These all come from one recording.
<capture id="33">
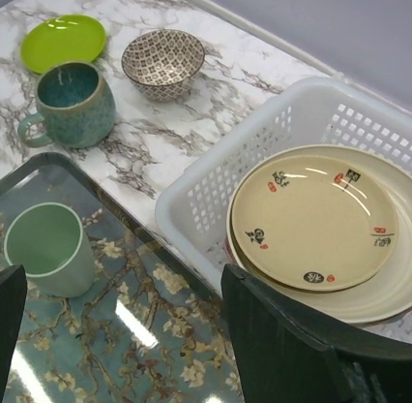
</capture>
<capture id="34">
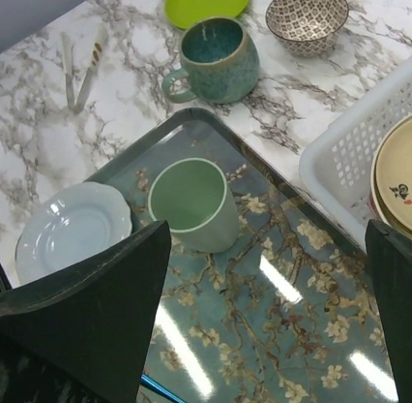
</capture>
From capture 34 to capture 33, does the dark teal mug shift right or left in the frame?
Left

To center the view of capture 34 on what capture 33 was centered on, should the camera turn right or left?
Right

